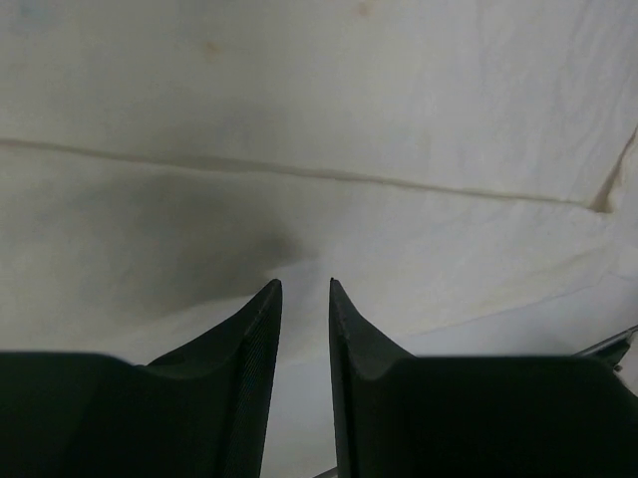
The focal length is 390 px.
### distance from camera to pixel (268, 91)? Answer in a sentence.
The depth is 0.121 metres.

### Point to the white-cream t-shirt, then give the depth in m.
(319, 119), 0.134 metres

